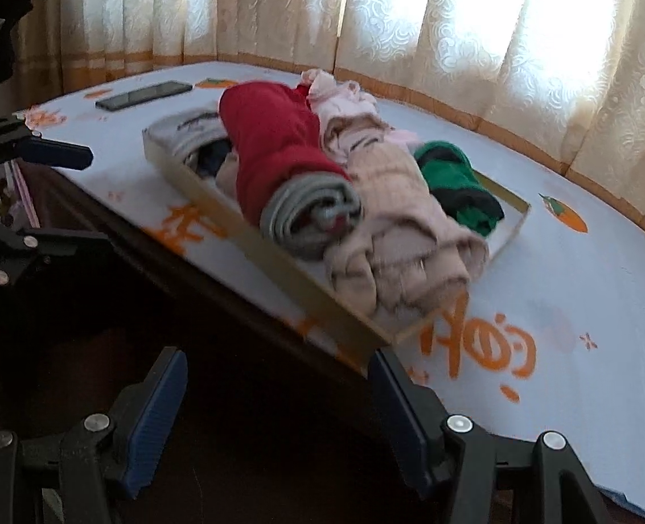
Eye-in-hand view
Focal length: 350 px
Tell me if the spot at pixel <91, 35> is nearer to the camera than 38 cm.
a. Yes b. No
b.
Tell me if the spot at pixel <250, 189> is nearer to the camera than 10 cm.
a. No b. Yes
a.
Tell me if the spot at pixel <395, 329> is nearer to the camera than 10 cm.
a. Yes b. No
b.
Tell me if the spot at pixel <127, 181> is nearer to the camera than 17 cm.
a. Yes b. No
b.
